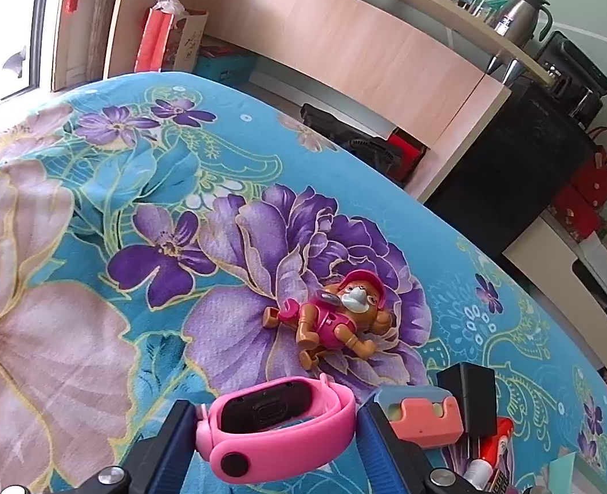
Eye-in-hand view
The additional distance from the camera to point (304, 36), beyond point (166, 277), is 1038 millimeters.
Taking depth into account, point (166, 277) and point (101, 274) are 40 millimeters apart.
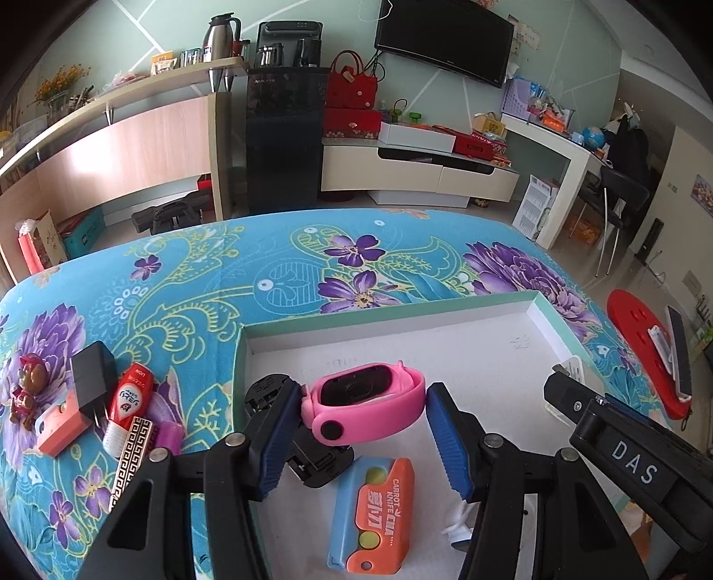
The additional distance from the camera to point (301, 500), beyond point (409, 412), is 26 millimeters.
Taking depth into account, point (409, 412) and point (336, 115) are 1403 millimeters apart.
